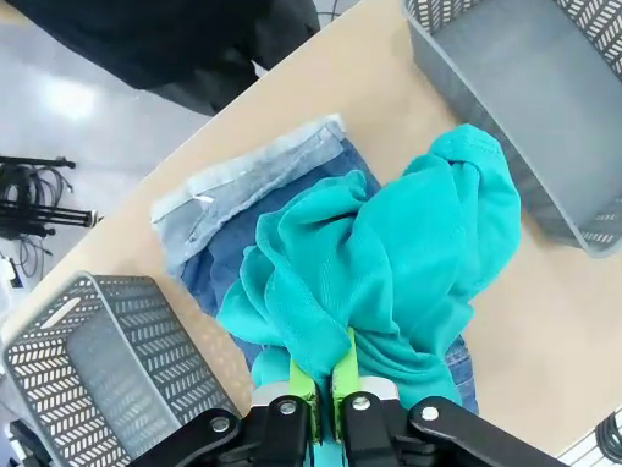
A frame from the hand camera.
Q: How far from the camera would you say the point at (x=224, y=177) is? No need to be exact. Spell it out.
A: Forty-eight centimetres.
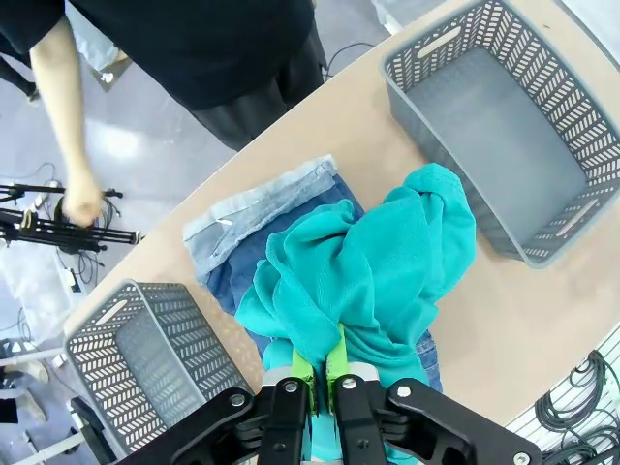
Q: How far from the camera would you say the point at (x=197, y=53) is? No need to be exact. Spell it out.
A: Forty-seven centimetres.
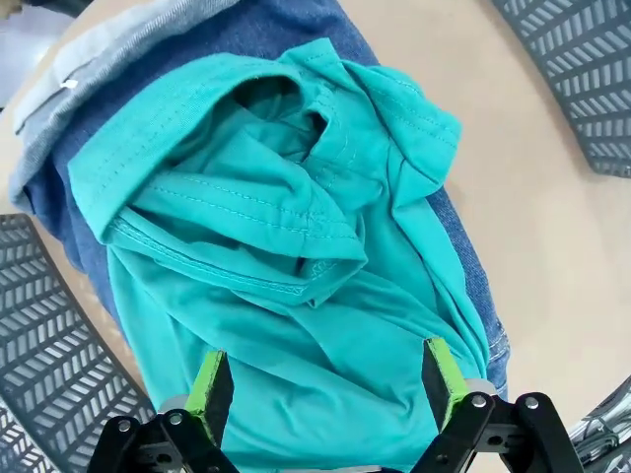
Q: How far from the camera would you say the point at (x=147, y=456) is? No need to be exact. Spell it out.
A: Eight centimetres.
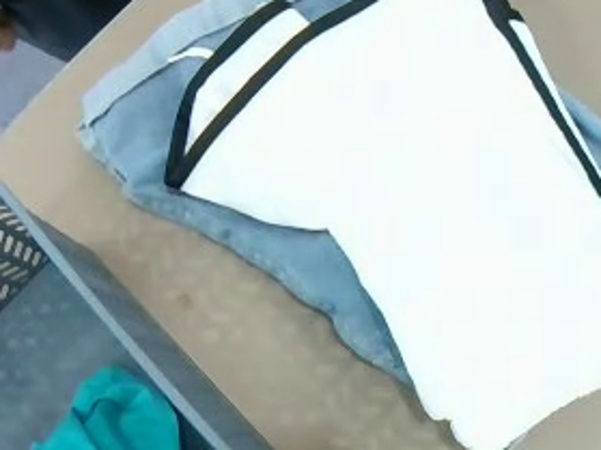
Q: How far from the camera would you say the white shorts at (x=438, y=199) is? No need to be exact. Spell it out.
A: Forty-three centimetres.
